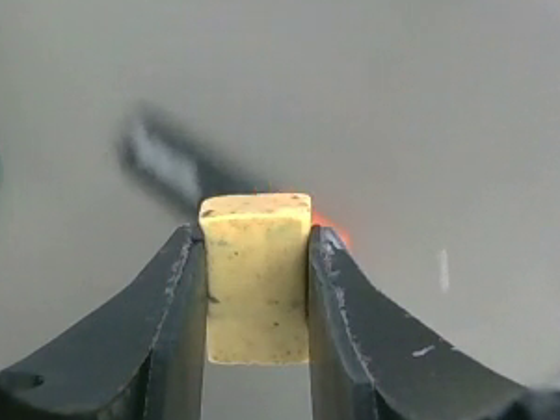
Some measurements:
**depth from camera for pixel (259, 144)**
31cm.

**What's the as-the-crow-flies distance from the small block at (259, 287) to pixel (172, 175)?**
17cm.

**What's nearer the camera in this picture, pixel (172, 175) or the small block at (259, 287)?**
The small block at (259, 287).

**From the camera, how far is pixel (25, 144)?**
33cm.

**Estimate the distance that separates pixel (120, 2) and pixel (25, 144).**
8cm.

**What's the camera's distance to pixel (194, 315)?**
12cm.

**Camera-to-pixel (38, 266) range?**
32cm.

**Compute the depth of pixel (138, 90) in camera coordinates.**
32cm.

